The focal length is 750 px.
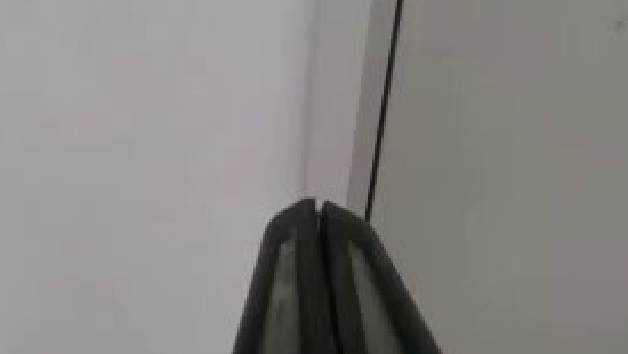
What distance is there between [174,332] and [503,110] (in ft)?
1.92

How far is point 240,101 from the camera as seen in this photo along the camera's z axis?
0.67 metres

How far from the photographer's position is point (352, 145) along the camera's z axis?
1.120ft

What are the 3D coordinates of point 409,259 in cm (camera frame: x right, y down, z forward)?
(4.8, 4.3, 38.5)

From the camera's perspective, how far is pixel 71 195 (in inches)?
28.23

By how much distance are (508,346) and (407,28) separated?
0.692 ft

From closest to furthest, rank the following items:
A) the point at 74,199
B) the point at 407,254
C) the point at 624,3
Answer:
the point at 624,3
the point at 407,254
the point at 74,199

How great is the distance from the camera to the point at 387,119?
33.5 cm

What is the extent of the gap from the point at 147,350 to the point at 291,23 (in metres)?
0.43

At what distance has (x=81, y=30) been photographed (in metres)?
0.63

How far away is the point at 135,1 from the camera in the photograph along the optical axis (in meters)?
0.62

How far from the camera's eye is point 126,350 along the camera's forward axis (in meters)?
0.84

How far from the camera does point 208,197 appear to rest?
727 mm

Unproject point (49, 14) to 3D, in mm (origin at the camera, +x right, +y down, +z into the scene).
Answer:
(-224, -135, 622)

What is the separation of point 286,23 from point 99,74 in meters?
0.17

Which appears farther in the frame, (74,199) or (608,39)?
(74,199)

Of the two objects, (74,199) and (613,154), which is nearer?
(613,154)

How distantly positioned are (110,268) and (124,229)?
5.7cm

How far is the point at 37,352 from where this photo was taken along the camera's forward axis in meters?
0.84

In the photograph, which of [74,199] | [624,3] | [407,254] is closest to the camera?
[624,3]

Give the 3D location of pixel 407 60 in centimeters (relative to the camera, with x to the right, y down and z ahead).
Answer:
(3.8, -4.8, 32.0)

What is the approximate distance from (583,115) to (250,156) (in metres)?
0.40
